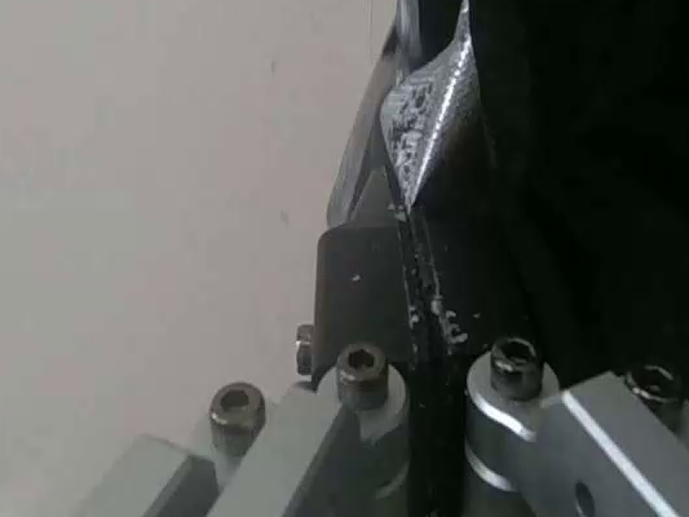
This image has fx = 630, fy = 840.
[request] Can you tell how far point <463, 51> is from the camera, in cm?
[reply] Approximately 13.3 centimeters.
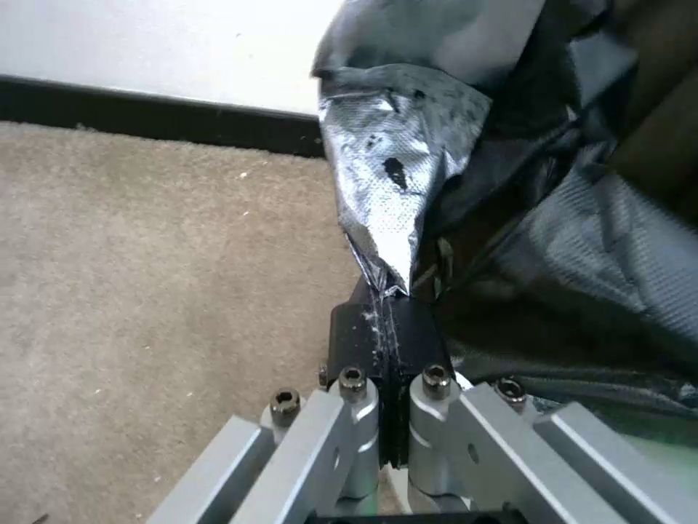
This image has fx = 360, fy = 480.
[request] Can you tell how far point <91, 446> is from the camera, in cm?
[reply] Approximately 30.8 centimeters.
